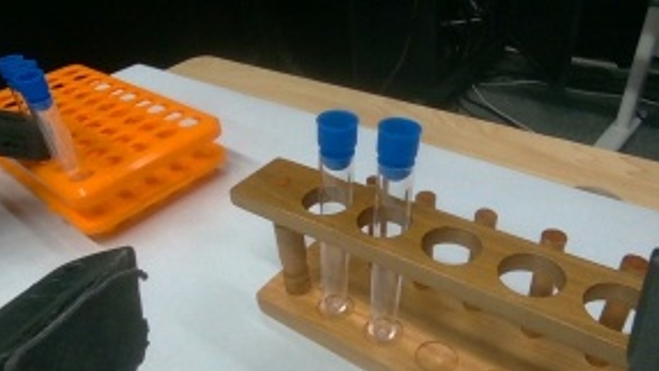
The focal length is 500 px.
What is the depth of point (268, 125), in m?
0.469
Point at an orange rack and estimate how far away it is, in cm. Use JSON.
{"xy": [148, 150], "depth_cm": 35.0}
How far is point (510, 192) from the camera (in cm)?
35.5
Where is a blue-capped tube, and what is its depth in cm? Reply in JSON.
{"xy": [399, 130], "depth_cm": 18.1}
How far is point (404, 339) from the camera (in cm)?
24.5
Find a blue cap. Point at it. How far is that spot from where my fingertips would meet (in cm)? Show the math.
Where the fingertips would meet: pixel (372, 268), depth ~ 11.2 cm
Blue cap: pixel (335, 120), depth ~ 19.2 cm
Ahead = object depth - fingertip depth = 19.2 - 11.2 = 8.0 cm
Right of the fingertips ~ -0.8 cm
Down from the fingertips ~ -5.2 cm
Total distance = sqrt(ahead**2 + right**2 + down**2) = sqrt(8.0**2 + (-0.8)**2 + (-5.2)**2) = 9.6 cm
